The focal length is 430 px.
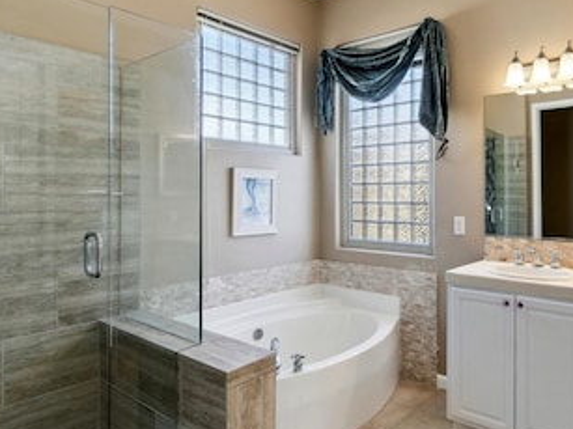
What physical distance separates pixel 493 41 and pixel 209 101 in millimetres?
1837

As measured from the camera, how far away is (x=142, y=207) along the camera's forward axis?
246cm

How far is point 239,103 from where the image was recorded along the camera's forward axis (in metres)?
3.02

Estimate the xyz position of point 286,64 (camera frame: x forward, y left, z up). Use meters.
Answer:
(3.28, -0.04, 1.16)

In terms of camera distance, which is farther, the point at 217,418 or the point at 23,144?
the point at 23,144

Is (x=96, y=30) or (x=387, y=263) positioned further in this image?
(x=387, y=263)

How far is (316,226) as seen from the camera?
347 centimetres

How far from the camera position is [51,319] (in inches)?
95.1

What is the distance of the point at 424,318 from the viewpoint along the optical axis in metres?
2.86

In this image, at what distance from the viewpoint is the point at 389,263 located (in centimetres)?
305

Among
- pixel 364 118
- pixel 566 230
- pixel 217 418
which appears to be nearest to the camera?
pixel 217 418

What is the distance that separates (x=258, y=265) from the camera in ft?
10.3

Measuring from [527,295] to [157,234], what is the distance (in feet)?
6.10

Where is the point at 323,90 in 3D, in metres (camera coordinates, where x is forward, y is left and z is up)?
(3.27, -0.33, 0.97)

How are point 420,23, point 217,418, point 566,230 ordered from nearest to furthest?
point 217,418, point 566,230, point 420,23

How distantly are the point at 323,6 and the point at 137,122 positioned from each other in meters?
1.83

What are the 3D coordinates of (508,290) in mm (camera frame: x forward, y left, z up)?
(1935, -1082, -360)

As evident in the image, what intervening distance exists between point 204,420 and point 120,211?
1.17m

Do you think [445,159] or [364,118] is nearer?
[445,159]

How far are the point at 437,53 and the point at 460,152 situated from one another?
0.66m

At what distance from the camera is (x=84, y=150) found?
95.4 inches

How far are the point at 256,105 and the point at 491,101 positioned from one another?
161cm

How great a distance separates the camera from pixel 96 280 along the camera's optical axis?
2508mm
